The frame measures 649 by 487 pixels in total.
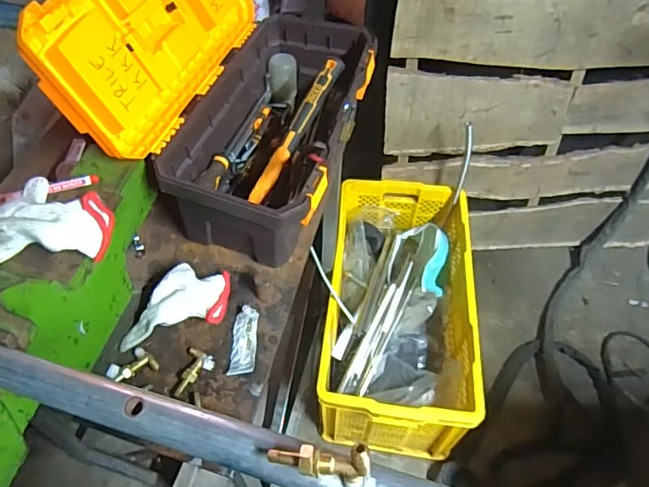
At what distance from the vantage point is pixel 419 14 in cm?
113.5

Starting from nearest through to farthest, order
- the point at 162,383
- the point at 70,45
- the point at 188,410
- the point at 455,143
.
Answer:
the point at 188,410, the point at 70,45, the point at 162,383, the point at 455,143

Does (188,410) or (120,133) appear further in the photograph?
(120,133)

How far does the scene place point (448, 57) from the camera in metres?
1.212

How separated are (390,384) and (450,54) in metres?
0.816

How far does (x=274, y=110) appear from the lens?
2.824 ft

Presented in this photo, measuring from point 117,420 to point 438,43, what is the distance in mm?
1120

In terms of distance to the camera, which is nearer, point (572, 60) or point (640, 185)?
point (572, 60)

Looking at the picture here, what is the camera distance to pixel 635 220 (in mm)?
1630

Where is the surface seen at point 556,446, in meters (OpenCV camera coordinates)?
(0.586, 0.518, 1.365)

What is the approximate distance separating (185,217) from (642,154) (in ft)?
4.308

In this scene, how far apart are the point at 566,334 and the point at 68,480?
4.731 ft

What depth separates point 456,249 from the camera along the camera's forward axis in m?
1.395

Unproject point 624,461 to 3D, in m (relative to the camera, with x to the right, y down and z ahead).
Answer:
(0.703, 0.514, 1.285)

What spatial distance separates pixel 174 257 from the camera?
0.722 metres

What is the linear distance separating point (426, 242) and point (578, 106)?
1.663 ft

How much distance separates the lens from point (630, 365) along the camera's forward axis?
1.510m

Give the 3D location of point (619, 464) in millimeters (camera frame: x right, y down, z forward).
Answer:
(685, 519, 1277)

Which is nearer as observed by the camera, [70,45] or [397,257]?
[70,45]

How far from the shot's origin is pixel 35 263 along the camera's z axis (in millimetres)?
501

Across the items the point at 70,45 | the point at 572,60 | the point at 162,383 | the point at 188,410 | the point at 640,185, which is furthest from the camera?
the point at 640,185

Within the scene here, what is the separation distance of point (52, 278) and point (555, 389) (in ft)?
4.484

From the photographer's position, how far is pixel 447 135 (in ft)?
4.444
